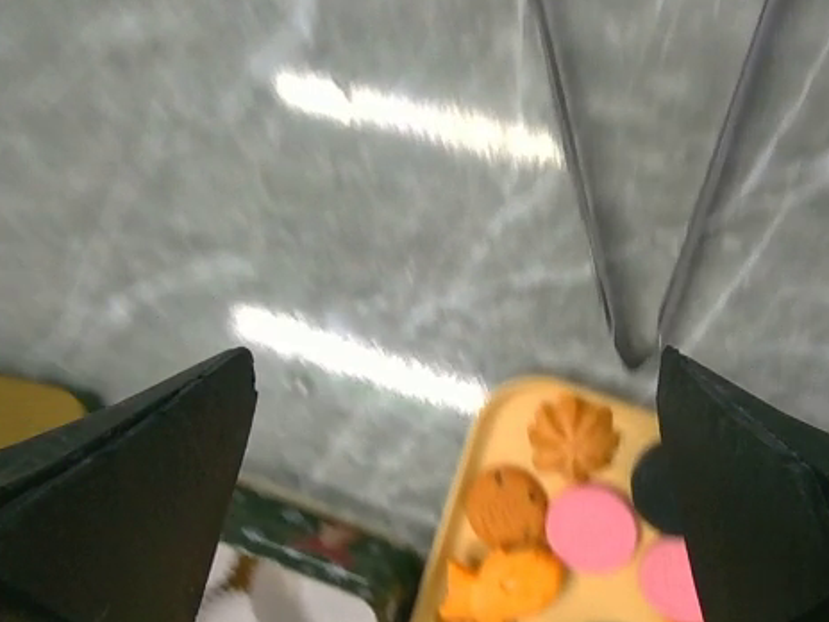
- the orange cookie at (504, 497) width estimate (inches): 1.6
- the orange cookie at (504, 497) camera distance (inches): 13.7
- viewer distance to the yellow tray at (595, 601) (inches): 13.7
